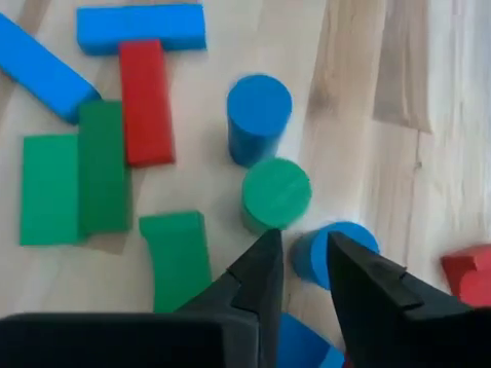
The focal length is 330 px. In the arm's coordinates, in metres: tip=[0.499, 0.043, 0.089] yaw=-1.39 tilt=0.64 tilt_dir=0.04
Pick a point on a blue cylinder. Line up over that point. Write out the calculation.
Blue cylinder: at (259, 108)
Spot straight below the gripper: (281, 259)
Error right in the picture ≈ -0.017 m
Error up in the picture ≈ 0.062 m
Picture right, in the arm's axes = (cos(yaw), sin(yaw)) = (cos(-1.39), sin(-1.39)) = (0.180, -0.984)
Picture up, in the arm's axes = (-sin(yaw), cos(yaw)) = (0.984, 0.180)
Move = error right × picture right + error up × picture up = -0.017 × (0.180, -0.984) + 0.062 × (0.984, 0.180) = (0.058, 0.028) m
Goal = tip + move = (0.499, 0.043) + (0.058, 0.028) = (0.557, 0.071) m
Distance to move = √(0.058² + 0.028²) = 0.064 m
Lined up before the move (within 0.02 m)? 0.064 ≥ 0.02, so no
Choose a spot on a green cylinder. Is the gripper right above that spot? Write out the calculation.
Green cylinder: at (277, 193)
Spot straight below the gripper: (281, 259)
Error right in the picture ≈ -0.008 m
Error up in the picture ≈ 0.024 m
Picture right, in the arm's axes = (cos(yaw), sin(yaw)) = (cos(-1.39), sin(-1.39)) = (0.180, -0.984)
Picture up, in the arm's axes = (-sin(yaw), cos(yaw)) = (0.984, 0.180)
Move = error right × picture right + error up × picture up = -0.008 × (0.180, -0.984) + 0.024 × (0.984, 0.180) = (0.022, 0.012) m
Goal = tip + move = (0.499, 0.043) + (0.022, 0.012) = (0.521, 0.055) m
Distance to move = √(0.022² + 0.012²) = 0.025 m
Lined up (within 0.02 m)? 0.025 ≥ 0.02, so no
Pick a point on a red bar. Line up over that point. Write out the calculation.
Red bar: at (147, 98)
Spot straight below the gripper: (281, 259)
Error right in the picture ≈ -0.080 m
Error up in the picture ≈ 0.089 m
Picture right, in the arm's axes = (cos(yaw), sin(yaw)) = (cos(-1.39), sin(-1.39)) = (0.180, -0.984)
Picture up, in the arm's axes = (-sin(yaw), cos(yaw)) = (0.984, 0.180)
Move = error right × picture right + error up × picture up = -0.080 × (0.180, -0.984) + 0.089 × (0.984, 0.180) = (0.073, 0.095) m
Goal = tip + move = (0.499, 0.043) + (0.073, 0.095) = (0.572, 0.138) m
Distance to move = √(0.073² + 0.095²) = 0.120 m
Lined up before the move (within 0.02 m)? 0.120 ≥ 0.02, so no
